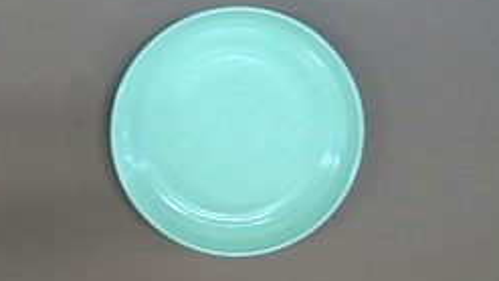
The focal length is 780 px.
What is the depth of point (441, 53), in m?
0.632
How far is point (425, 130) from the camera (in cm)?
63.7
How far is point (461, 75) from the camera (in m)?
0.633
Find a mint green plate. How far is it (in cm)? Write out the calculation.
Position in the image: (237, 136)
Edge pixels: (112, 132), (362, 132)
Apparent size = 362 - 112 = 250 px
True size ≈ 19.9 cm
Depth = focal length · true size / apparent size = 780 · 19.9 / 250 = 62.1 cm
